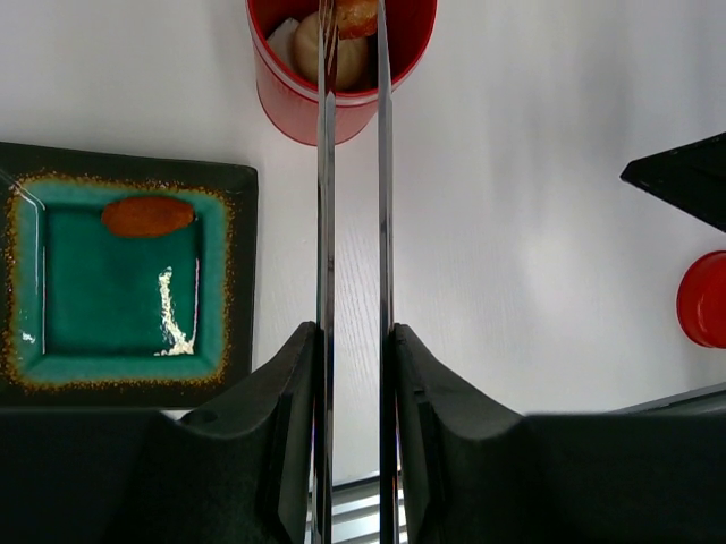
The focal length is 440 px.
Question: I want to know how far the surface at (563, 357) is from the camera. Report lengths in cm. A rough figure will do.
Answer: 46 centimetres.

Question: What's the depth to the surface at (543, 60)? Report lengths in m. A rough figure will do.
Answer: 0.42 metres.

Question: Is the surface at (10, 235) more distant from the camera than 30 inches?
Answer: No.

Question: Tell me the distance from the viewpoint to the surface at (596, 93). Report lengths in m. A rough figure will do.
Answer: 0.44 metres.

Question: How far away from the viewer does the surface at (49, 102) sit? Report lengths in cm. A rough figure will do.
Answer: 34 centimetres.

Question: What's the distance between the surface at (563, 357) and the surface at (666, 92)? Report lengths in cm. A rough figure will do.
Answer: 30 centimetres.

